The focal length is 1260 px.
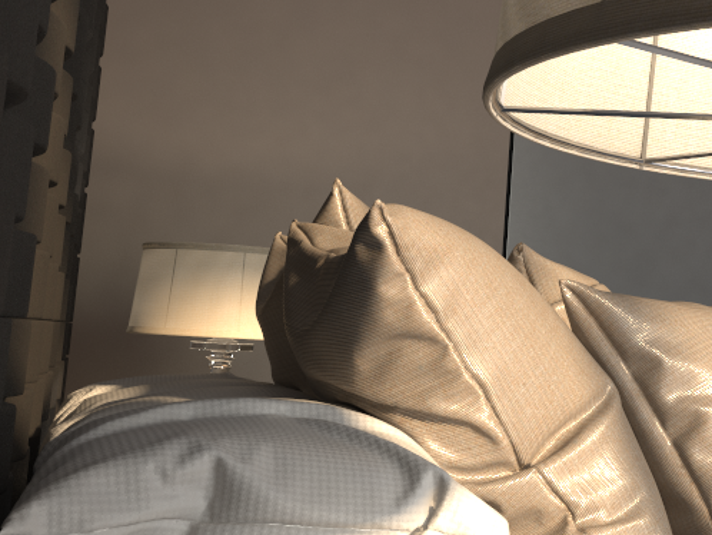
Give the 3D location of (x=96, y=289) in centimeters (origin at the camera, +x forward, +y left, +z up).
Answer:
(434, 81, -6)

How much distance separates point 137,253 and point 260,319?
2227 millimetres

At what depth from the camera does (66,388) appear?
4313mm

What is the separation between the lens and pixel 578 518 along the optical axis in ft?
4.72

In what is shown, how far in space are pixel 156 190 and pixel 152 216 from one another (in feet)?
0.28

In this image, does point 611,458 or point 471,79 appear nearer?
point 611,458

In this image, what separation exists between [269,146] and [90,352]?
0.87 meters

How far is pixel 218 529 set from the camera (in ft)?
3.96

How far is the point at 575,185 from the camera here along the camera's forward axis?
4671 millimetres

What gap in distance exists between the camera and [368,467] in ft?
4.14

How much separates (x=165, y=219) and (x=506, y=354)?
10.0ft

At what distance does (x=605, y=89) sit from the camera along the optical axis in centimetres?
76

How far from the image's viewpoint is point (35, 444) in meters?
2.53

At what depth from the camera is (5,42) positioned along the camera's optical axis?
1147mm

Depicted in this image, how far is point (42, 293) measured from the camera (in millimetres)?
1978

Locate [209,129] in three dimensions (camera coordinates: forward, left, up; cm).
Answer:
(441, 48, 47)

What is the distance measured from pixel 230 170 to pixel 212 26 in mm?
496

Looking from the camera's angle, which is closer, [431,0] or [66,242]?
[66,242]

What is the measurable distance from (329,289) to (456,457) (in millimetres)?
297

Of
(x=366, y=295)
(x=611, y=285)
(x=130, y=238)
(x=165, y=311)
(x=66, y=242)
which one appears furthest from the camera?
(x=611, y=285)

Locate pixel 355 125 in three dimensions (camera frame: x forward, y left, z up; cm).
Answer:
(449, 0, 50)

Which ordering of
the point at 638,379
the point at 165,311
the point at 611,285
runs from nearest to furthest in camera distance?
the point at 638,379, the point at 165,311, the point at 611,285
